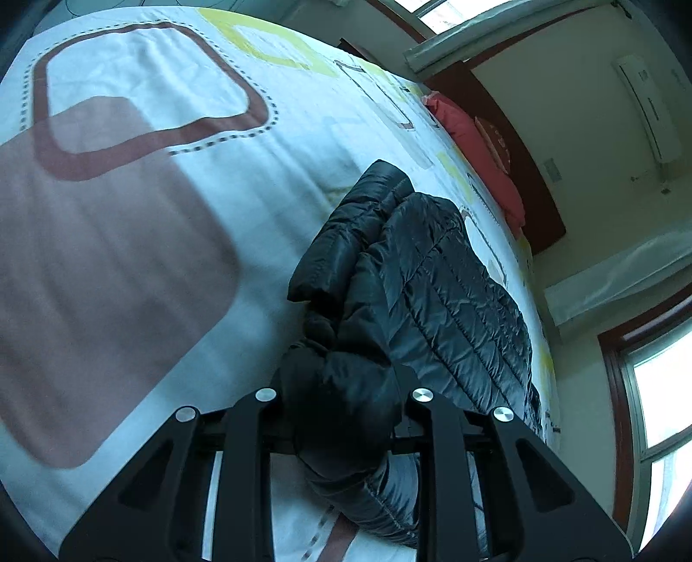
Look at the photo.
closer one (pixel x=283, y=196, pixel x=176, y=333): pixel x=176, y=333
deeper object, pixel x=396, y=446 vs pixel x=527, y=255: pixel x=527, y=255
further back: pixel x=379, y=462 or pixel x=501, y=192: pixel x=501, y=192
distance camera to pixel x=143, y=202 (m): 0.111
